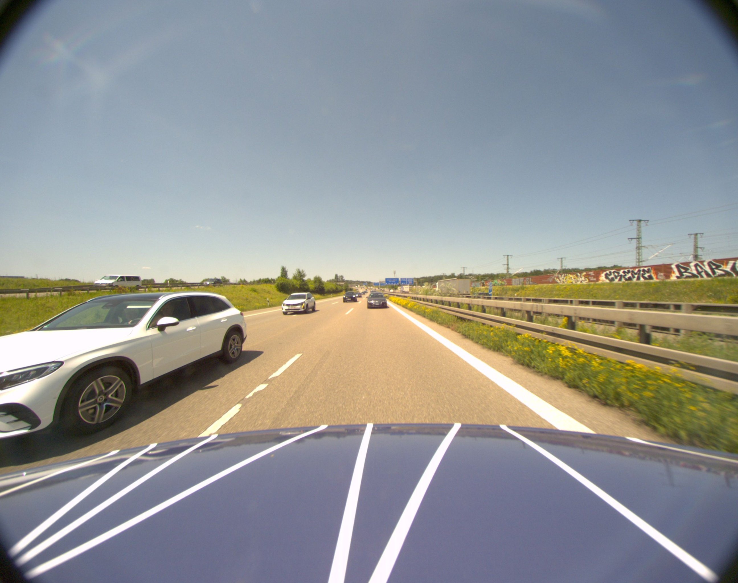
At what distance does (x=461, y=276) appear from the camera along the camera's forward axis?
4524cm

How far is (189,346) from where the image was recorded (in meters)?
4.52

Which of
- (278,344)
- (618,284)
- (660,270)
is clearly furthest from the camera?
(618,284)

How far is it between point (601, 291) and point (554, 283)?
15477 millimetres

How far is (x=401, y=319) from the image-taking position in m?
14.5

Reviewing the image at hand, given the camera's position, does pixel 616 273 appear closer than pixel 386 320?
No

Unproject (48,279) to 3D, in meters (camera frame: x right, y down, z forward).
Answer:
(-37.69, -1.75, 30.37)

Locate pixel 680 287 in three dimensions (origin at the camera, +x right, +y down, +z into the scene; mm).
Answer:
(35270, -819, 29437)

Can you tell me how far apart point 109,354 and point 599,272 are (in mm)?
57730

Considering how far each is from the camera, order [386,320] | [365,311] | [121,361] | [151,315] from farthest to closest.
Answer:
1. [365,311]
2. [386,320]
3. [151,315]
4. [121,361]

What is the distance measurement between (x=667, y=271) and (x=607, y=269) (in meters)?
8.58

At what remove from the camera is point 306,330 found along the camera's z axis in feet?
38.0

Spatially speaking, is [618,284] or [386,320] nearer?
[386,320]

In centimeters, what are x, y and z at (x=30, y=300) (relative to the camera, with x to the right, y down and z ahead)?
(-2236, 37, 1705)

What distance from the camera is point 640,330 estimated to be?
11.4ft

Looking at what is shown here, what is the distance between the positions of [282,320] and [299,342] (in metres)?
8.09

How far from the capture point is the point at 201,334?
489cm

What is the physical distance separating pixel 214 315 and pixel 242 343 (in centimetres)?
111

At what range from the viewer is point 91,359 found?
10.1 feet

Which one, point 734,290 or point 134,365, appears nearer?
point 134,365

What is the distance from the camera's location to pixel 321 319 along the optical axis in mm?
15813

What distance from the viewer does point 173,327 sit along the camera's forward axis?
13.6 feet

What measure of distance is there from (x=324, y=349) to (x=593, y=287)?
4937 centimetres
